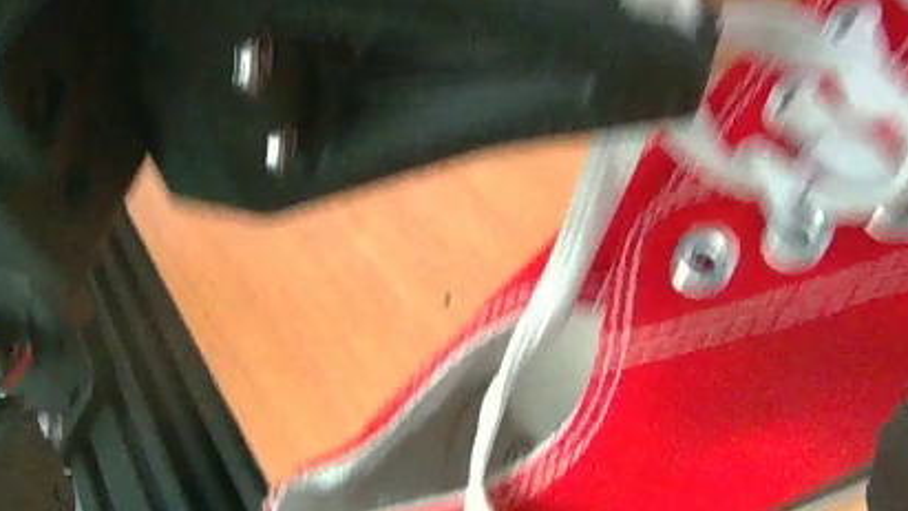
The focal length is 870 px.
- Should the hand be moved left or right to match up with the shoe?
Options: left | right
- right
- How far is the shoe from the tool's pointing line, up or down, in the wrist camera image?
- 6 millimeters up
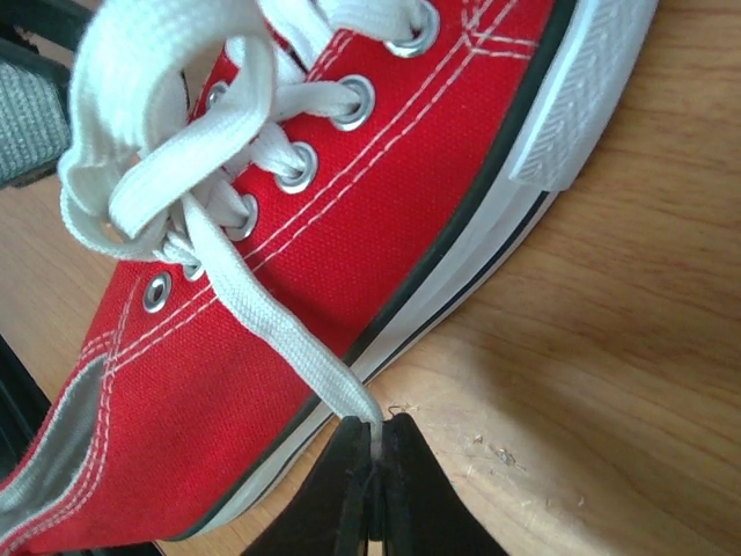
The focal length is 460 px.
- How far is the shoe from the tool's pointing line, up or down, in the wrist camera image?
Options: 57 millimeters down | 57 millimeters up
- 57 millimeters up
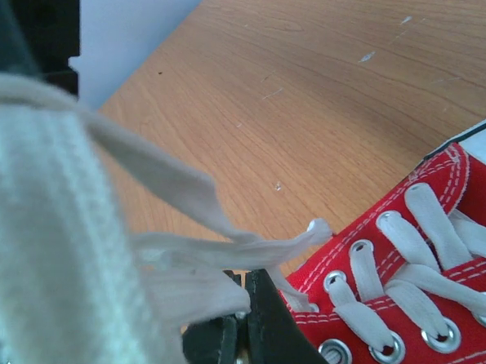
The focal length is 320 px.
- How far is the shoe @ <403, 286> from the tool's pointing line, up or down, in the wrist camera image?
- 2 millimeters down
